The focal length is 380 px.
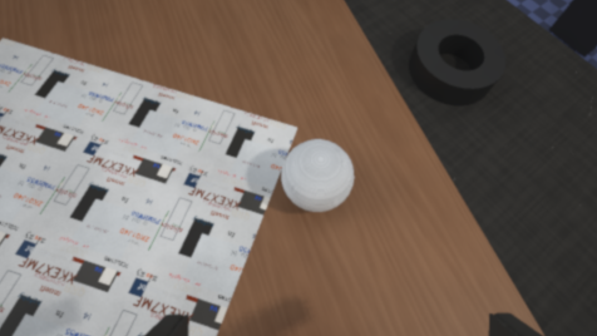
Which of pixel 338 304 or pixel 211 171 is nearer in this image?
pixel 338 304

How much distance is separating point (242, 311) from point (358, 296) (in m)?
0.061

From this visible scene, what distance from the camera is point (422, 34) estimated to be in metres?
0.261

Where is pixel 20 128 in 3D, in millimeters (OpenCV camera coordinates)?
(-167, -24, 238)

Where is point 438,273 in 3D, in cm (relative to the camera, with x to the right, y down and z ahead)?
(7.8, 5.9, 20.7)

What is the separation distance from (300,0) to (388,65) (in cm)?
8.8

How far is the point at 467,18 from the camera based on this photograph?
29.7cm

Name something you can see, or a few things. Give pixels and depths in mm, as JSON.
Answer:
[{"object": "ball", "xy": [317, 176], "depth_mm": 189}]

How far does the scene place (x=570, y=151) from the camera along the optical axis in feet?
0.807

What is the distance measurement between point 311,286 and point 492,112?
17.2 centimetres

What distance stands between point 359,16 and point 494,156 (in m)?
0.144

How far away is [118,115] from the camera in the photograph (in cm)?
24.4

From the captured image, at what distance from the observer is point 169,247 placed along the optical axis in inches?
8.20

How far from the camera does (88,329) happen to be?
0.189 m

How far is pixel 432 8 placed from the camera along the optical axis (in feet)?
0.984

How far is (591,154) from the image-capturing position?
24.5cm
